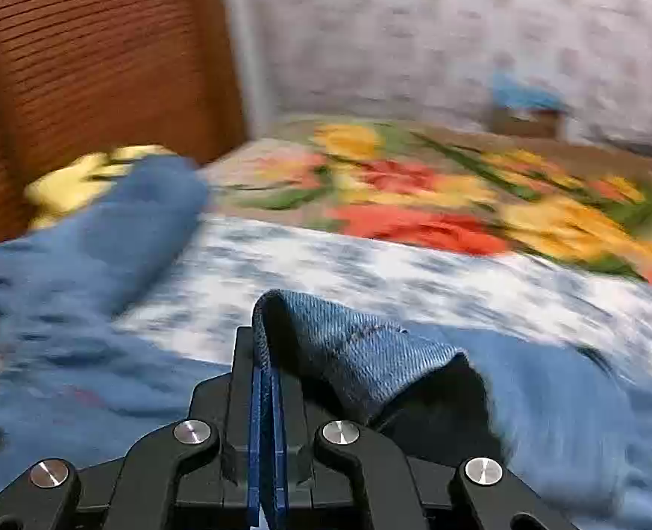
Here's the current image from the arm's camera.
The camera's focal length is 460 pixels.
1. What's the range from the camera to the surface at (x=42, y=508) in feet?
0.2
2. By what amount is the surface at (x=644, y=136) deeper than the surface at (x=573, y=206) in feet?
2.2
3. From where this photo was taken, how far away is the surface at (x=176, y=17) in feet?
3.9
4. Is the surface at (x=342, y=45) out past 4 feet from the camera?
Yes
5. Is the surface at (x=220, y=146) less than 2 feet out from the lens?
No
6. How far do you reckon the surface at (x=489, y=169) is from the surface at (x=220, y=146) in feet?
2.7
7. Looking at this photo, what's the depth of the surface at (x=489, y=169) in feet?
4.0
